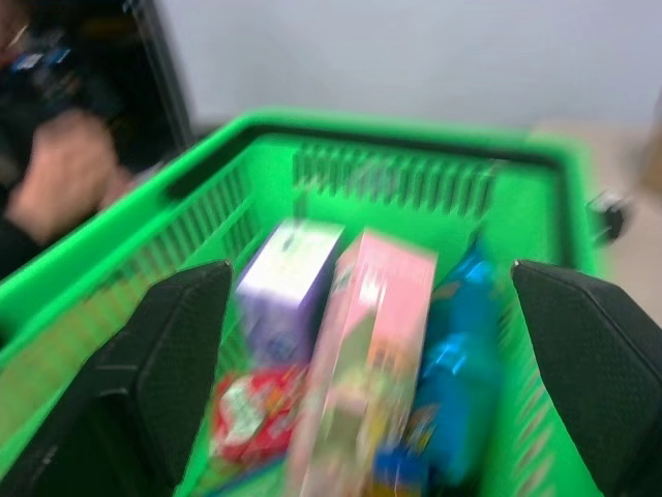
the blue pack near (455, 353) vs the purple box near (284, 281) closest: blue pack
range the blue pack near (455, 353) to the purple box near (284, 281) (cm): 12.5
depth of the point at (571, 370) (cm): 7.7
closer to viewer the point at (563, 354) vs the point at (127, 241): point at (563, 354)
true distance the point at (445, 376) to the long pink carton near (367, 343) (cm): 4.5
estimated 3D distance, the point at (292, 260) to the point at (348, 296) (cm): 7.2
